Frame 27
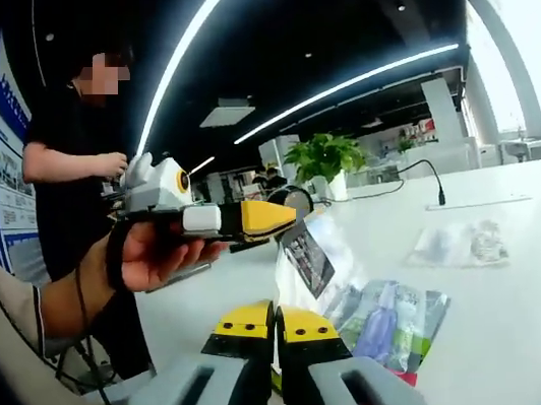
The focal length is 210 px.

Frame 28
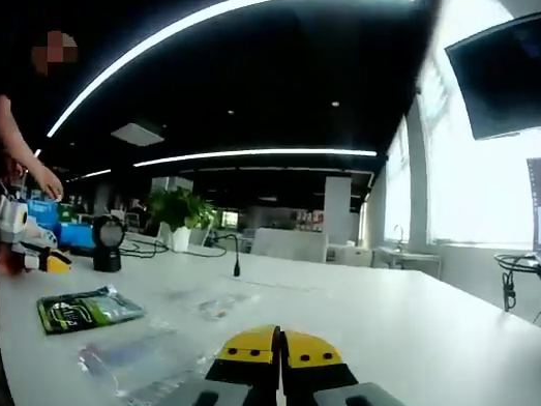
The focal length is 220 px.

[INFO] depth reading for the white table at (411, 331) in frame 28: 23.3 centimeters
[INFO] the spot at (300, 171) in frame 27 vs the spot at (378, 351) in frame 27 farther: the spot at (300, 171) in frame 27
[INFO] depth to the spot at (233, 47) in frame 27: 225.8 centimeters
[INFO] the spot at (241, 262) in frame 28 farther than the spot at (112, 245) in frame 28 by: 43.0 centimeters
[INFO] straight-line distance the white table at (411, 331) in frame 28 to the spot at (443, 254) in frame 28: 151.6 centimeters
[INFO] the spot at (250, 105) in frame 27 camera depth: 391.4 centimeters
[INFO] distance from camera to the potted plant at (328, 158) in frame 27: 85.6 centimeters
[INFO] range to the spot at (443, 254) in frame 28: 125.1 centimeters
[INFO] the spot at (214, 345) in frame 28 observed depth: 20.1 centimeters
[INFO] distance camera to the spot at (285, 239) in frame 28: 125.6 centimeters
